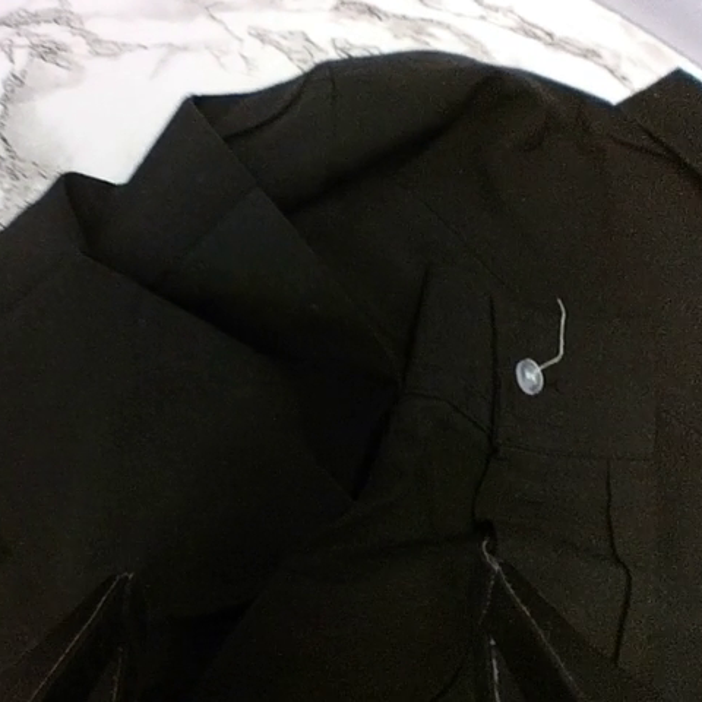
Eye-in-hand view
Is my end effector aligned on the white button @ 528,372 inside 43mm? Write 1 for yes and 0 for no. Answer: 0
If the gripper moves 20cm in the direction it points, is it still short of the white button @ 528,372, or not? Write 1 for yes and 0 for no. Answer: 0
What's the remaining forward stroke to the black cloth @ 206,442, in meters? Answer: ~0.047m.
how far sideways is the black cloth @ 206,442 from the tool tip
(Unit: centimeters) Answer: Left 2.3cm.
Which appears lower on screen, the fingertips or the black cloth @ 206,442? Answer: The fingertips.
